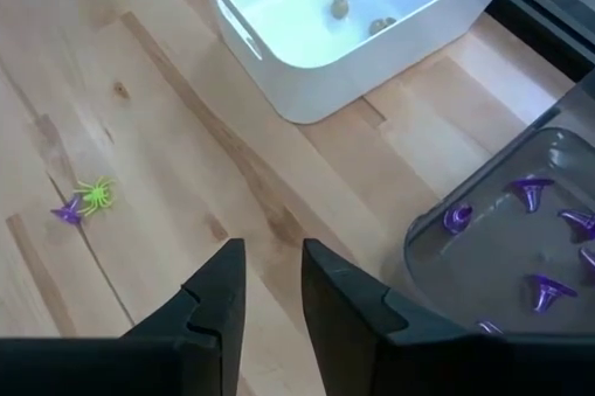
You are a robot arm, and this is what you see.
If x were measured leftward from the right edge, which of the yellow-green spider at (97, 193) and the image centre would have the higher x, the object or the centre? the object
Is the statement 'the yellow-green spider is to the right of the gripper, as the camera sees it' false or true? false
